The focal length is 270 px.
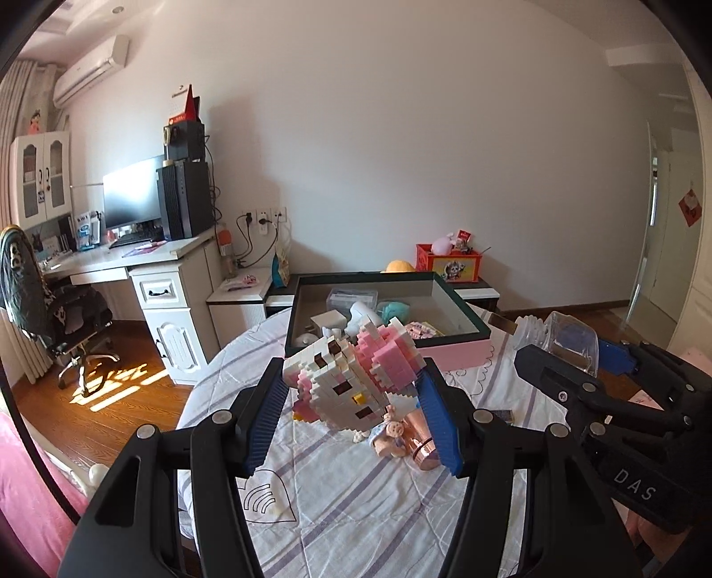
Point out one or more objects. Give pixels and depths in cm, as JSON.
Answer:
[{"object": "small doll", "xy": [392, 436], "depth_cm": 22.8}, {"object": "copper-coloured cup", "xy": [423, 449], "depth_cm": 21.2}, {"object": "striped bedspread", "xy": [356, 503], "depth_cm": 19.1}]

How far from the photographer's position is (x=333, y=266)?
1.569 meters

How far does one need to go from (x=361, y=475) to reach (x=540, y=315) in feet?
7.160

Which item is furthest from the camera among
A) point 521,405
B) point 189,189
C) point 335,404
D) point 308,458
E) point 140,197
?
point 140,197

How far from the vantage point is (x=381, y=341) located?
0.333 ft

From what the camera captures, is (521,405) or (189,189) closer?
(521,405)

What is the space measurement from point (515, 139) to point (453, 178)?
55.9cm

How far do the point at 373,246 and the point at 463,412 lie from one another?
1.491m

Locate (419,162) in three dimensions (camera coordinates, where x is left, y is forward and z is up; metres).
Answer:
(-0.386, 1.360, 0.716)

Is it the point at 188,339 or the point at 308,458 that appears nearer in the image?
the point at 308,458

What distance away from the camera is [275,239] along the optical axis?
1465 mm

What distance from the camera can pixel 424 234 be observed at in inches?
59.84

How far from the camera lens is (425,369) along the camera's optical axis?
102 millimetres

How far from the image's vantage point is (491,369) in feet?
1.143

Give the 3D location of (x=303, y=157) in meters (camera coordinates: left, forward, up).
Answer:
(0.243, 1.319, 0.717)

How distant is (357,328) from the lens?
1.295 ft

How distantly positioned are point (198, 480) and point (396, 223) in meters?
1.535

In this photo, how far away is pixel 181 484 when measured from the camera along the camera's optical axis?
189 millimetres
